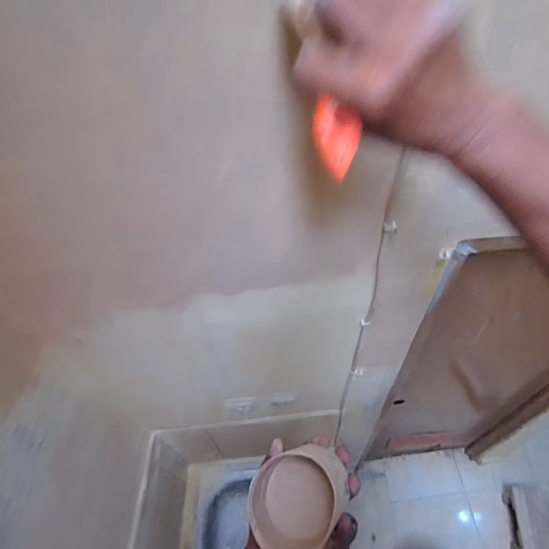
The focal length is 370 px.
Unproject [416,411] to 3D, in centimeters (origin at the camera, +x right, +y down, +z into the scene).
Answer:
(79.1, 73.1, 204.8)

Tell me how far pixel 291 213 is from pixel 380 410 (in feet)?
2.98

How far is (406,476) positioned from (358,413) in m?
1.17

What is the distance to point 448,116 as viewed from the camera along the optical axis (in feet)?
0.70

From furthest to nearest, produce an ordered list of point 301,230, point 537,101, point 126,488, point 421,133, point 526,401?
point 526,401
point 126,488
point 301,230
point 537,101
point 421,133

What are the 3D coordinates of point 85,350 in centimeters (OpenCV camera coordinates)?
(-36.3, 14.2, 79.5)

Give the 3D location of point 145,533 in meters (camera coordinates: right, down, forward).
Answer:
(-0.318, 0.652, 1.075)

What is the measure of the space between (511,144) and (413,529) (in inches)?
88.98

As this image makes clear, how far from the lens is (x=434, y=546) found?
74.86 inches

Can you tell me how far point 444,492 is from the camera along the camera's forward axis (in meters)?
1.99

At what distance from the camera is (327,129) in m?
0.22

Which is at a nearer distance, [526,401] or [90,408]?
[90,408]

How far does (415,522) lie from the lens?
1961 millimetres

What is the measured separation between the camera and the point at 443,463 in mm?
2031

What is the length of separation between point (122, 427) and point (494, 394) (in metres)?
1.83

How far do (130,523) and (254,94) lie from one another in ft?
3.54

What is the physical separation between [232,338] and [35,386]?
1.093ft

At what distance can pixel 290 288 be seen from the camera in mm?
633

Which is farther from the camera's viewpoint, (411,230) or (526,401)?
(526,401)

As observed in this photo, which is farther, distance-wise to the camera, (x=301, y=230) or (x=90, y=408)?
(x=90, y=408)

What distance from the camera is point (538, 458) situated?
1816 mm

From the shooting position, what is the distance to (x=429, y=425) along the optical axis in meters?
2.04

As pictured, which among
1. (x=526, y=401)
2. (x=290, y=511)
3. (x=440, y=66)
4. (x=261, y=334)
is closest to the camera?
(x=440, y=66)
